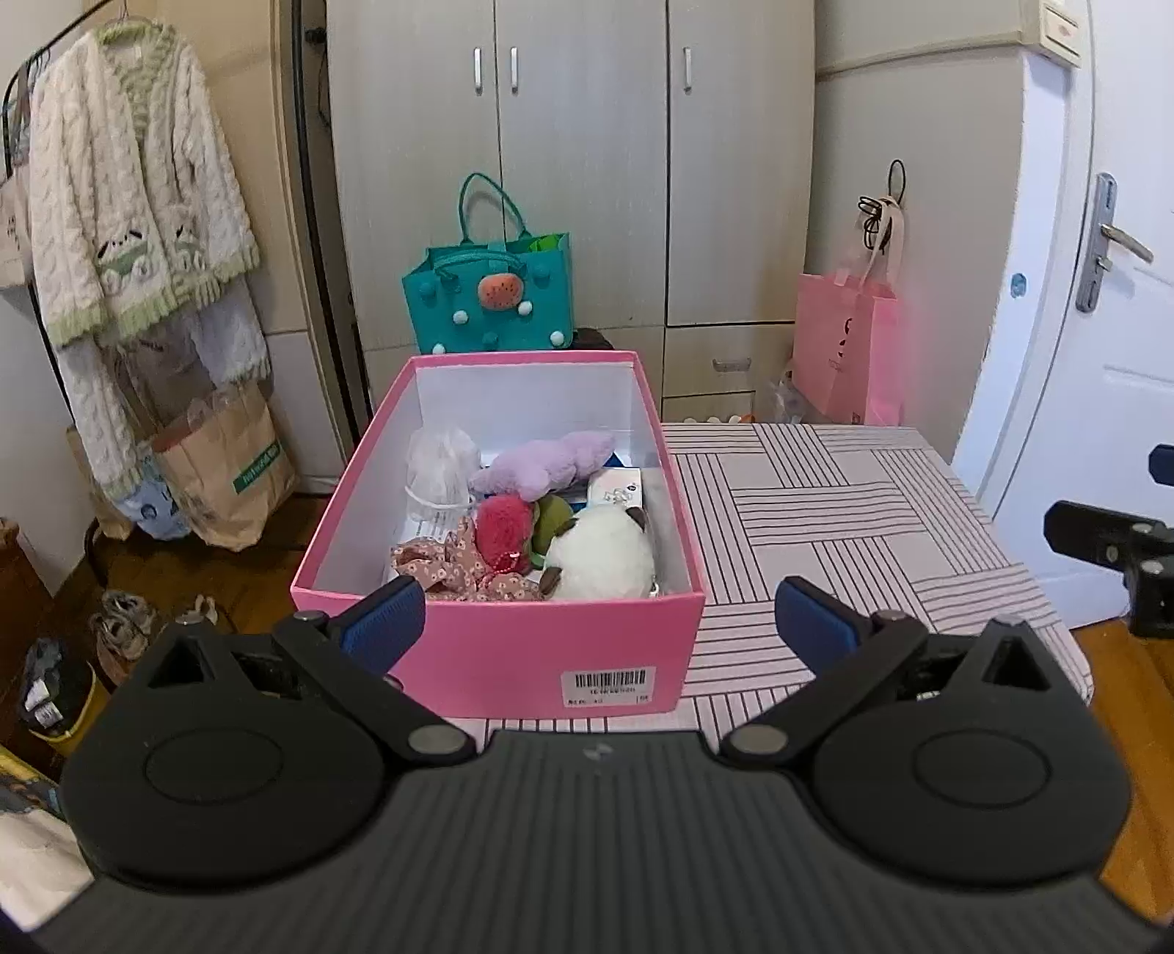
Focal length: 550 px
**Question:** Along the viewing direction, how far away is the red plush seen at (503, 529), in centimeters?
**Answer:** Roughly 36.5 centimeters from the viewpoint.

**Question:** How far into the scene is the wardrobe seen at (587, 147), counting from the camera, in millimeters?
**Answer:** Close to 992 millimeters.

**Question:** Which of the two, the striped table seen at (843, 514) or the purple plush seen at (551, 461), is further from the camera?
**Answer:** The more distant is the striped table.

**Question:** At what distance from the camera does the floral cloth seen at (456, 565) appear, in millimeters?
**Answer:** Somewhere near 343 millimeters.

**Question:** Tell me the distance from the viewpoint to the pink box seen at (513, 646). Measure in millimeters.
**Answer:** Its depth is about 250 millimeters.

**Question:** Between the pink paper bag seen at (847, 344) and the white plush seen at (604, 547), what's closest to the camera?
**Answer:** Going with the white plush.

